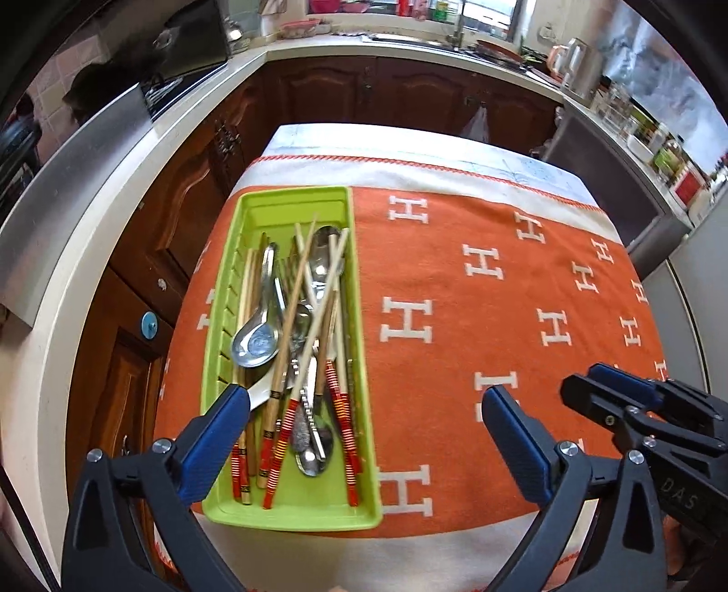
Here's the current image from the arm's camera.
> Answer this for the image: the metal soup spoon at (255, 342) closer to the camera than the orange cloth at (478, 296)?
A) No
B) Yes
B)
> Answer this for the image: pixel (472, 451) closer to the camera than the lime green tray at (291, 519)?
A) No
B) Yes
A)
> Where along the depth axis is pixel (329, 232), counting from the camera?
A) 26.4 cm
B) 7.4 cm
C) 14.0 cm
A)
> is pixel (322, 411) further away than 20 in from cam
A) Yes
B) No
B)
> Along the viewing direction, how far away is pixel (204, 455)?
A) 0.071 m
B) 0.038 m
A)
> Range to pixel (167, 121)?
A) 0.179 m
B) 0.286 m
B)
